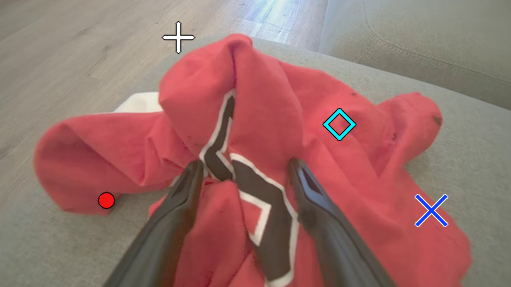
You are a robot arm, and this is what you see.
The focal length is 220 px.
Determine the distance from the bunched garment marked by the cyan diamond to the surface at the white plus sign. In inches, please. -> about 36.5 in
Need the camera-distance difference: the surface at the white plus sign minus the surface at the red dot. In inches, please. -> about 29.4 in
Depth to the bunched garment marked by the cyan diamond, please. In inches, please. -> about 4.9 in
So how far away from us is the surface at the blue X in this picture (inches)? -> about 5.2 in
